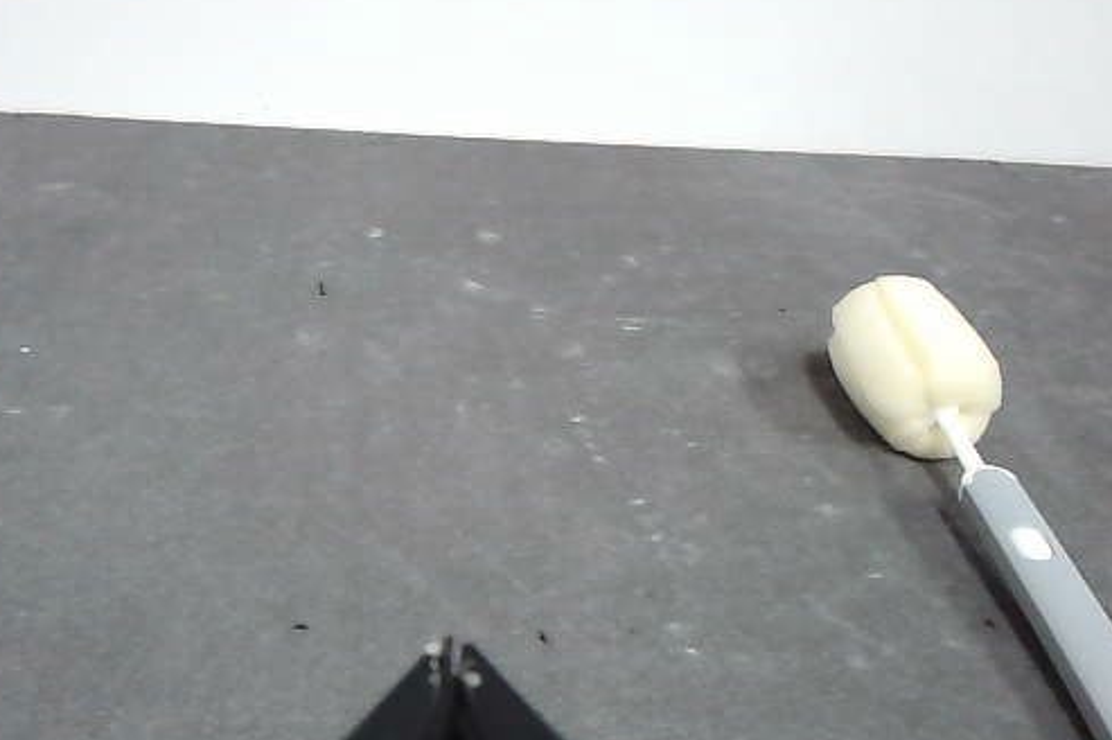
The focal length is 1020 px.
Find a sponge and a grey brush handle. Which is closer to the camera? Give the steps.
Sponge: at (903, 348), depth ≈ 39.8 cm
Grey brush handle: at (1099, 668), depth ≈ 29.2 cm
Comparison: 29.2 < 39.8
Closer to the camera: grey brush handle
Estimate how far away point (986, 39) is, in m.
0.726
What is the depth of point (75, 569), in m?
0.317
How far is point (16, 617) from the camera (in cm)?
29.8
